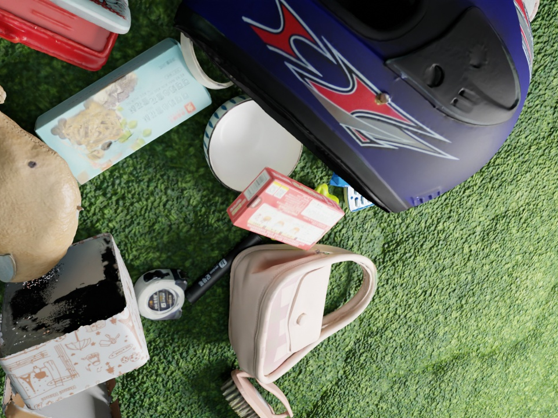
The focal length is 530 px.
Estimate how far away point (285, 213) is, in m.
0.652
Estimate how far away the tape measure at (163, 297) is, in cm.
70.3
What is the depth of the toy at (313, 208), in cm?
73.2
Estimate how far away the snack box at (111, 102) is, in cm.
57.6
